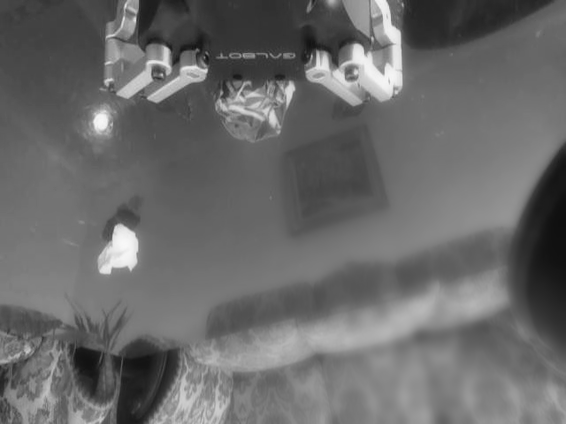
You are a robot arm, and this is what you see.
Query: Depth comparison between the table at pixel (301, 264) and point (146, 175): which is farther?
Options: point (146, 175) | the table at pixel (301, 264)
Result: the table at pixel (301, 264)
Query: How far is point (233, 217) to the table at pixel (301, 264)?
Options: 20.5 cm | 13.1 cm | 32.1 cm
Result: 20.5 cm
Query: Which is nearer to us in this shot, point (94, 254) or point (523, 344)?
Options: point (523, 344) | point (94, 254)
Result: point (94, 254)
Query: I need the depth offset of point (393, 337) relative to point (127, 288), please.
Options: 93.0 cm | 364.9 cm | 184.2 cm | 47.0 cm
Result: 93.0 cm
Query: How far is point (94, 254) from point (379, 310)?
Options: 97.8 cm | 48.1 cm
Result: 97.8 cm
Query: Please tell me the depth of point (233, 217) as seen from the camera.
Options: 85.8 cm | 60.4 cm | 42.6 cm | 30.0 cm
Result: 42.6 cm
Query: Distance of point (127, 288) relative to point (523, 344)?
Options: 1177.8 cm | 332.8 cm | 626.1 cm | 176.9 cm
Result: 176.9 cm
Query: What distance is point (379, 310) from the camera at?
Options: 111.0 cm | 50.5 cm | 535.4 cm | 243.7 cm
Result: 111.0 cm
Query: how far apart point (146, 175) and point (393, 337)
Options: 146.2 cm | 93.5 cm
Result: 146.2 cm
